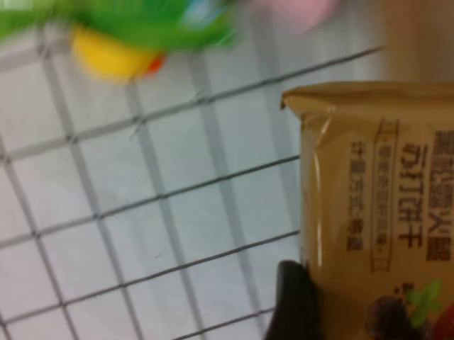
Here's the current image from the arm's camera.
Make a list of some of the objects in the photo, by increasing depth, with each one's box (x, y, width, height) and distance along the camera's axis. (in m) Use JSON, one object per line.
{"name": "yellow rubber duck", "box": [73, 26, 92, 55], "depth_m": 0.229}
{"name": "black wire grid", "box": [0, 34, 379, 306], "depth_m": 0.245}

